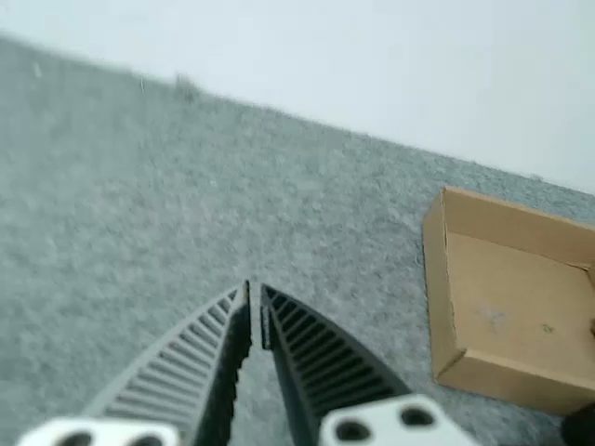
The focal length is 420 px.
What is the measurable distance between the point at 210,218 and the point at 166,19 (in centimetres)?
24.2

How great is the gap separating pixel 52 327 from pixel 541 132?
1.590 ft

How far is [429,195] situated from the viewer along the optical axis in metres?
0.36

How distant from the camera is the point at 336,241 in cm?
31.2

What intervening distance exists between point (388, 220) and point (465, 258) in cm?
6.8

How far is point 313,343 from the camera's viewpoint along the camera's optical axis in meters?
0.10

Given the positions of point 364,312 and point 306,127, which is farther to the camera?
point 306,127

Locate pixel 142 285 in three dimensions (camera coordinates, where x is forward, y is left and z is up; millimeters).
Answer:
(256, 94, -35)

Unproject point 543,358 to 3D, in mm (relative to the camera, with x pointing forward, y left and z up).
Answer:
(281, -165, -87)

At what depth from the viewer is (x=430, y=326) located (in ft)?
0.90

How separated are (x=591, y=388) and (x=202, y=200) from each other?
271 millimetres

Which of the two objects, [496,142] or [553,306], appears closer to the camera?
[553,306]

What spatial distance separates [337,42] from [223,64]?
0.13 metres

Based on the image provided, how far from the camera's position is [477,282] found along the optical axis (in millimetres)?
319

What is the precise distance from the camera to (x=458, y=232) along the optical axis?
1.156 ft

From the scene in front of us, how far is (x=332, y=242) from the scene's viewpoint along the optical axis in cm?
31.1

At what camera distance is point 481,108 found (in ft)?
1.47

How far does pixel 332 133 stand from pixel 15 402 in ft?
1.02

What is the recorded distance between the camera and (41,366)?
0.21m

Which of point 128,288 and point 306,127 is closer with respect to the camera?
point 128,288

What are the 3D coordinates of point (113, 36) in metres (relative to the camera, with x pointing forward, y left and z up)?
(0.408, 0.177, 0.185)
